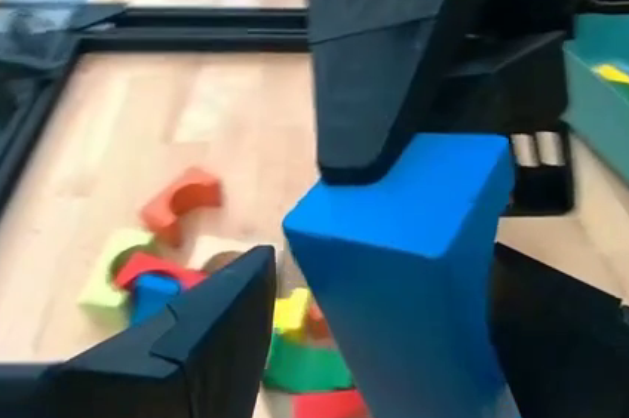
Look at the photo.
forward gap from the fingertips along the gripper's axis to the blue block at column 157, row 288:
0.18 metres
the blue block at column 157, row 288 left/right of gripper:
Left
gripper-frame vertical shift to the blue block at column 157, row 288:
0.12 metres down
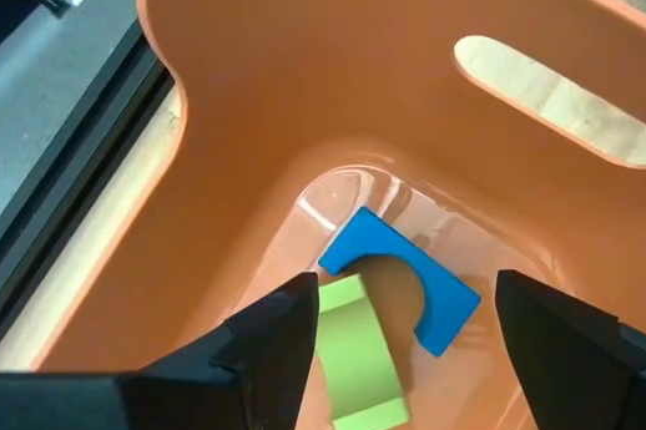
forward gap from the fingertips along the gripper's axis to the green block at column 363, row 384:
0.03 metres
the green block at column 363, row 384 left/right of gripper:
Left
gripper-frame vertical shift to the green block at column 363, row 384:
0.06 metres down
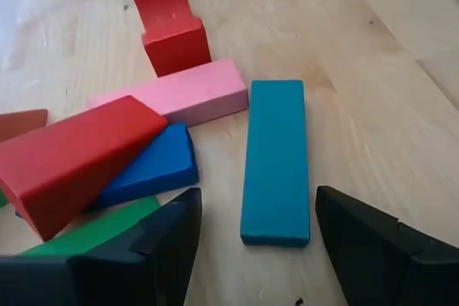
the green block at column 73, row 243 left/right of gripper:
Left
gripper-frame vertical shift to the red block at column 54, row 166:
0.02 metres up
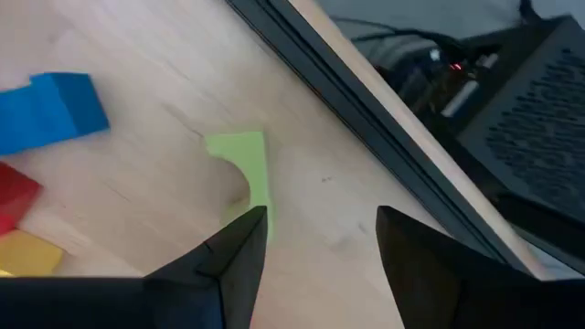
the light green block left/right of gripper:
Left
